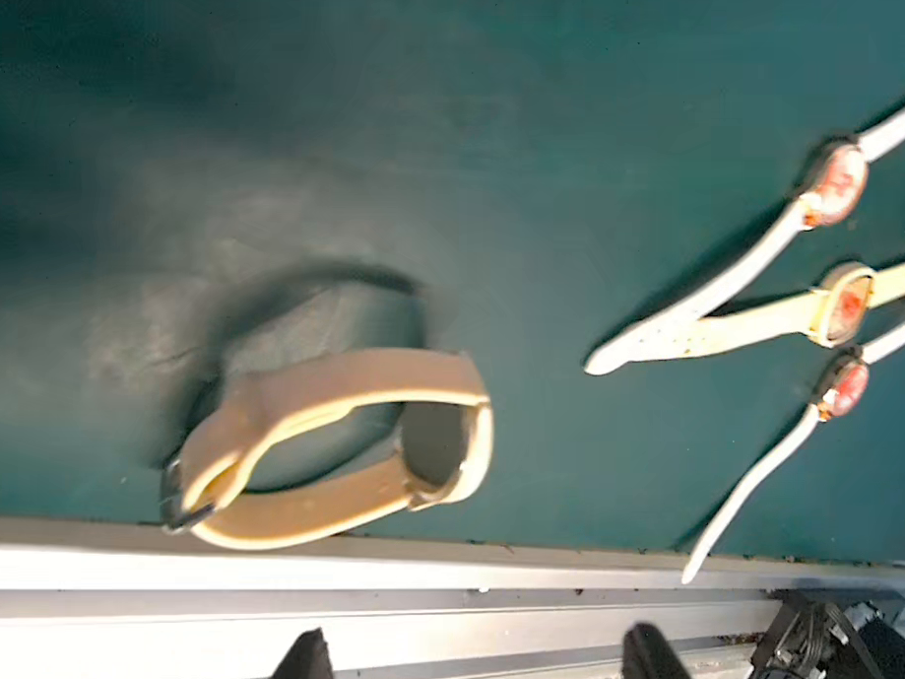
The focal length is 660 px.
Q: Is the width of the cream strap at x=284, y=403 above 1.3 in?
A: yes
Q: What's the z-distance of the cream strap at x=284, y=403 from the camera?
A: 5.3 in
